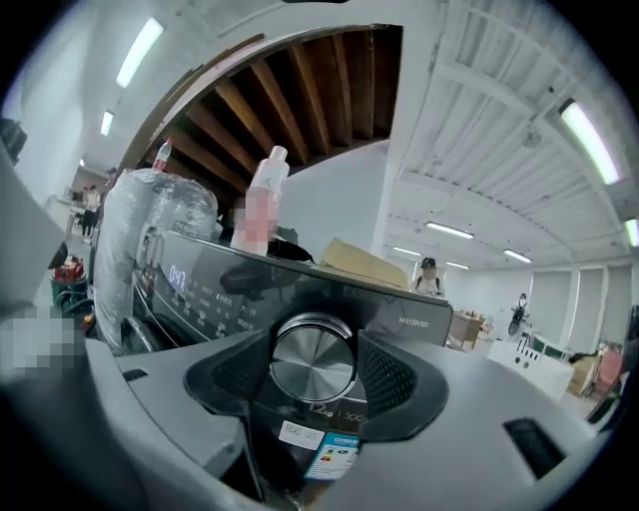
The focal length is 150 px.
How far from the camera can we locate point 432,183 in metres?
1.885

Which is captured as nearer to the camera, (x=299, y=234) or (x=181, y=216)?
(x=181, y=216)

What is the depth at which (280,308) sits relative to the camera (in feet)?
0.332

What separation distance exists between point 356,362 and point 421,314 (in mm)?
55

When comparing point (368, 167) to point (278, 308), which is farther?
point (368, 167)

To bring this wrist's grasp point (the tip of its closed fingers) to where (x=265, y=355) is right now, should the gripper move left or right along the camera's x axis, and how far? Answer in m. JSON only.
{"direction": "left", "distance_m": 0.027}

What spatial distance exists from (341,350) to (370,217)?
1.596 meters

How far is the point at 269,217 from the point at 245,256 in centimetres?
16.1

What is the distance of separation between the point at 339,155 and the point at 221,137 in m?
1.242

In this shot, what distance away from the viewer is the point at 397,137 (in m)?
1.235

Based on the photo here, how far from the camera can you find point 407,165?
6.078 feet

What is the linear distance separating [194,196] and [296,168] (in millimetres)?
1322

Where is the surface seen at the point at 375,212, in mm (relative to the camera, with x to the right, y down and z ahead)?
(617, -468, 1500)

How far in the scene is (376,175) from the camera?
4.930 ft

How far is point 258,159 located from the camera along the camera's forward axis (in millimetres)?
1385

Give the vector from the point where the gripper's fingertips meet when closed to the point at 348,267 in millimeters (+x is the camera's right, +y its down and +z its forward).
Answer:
(190, 16, 759)

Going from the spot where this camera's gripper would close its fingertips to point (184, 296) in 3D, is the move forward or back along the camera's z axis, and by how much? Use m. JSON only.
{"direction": "forward", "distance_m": 0.031}

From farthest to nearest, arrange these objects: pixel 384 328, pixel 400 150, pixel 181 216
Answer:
pixel 400 150 > pixel 181 216 > pixel 384 328

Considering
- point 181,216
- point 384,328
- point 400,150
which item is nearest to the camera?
point 384,328

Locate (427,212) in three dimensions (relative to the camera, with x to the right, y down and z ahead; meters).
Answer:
(2.450, -0.983, 2.841)

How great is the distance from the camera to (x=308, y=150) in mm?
1482

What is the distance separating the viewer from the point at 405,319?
0.091m

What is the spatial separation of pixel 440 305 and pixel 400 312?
3.4 cm

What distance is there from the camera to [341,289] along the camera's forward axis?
98 millimetres

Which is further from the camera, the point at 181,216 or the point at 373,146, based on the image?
the point at 373,146

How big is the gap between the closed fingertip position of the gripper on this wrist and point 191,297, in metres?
0.132

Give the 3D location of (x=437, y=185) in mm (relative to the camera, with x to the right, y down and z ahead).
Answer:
(1892, -1122, 1868)
